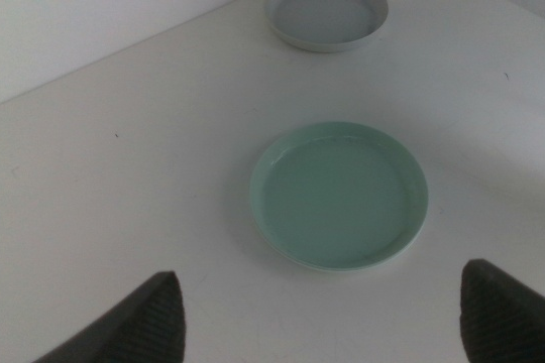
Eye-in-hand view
Query: Down or up in the picture: which way must the green bowl @ (339, 192) go to end up at the white bowl @ (322, 25)?
Result: up
Query: At a 10 cm opening, is the green bowl @ (339, 192) narrow enough for the gripper fingers?
Result: no
Query: Moving the white bowl @ (322, 25) so it sits at the green bowl @ (339, 192): farther from the camera, or closer to the camera?
Result: closer
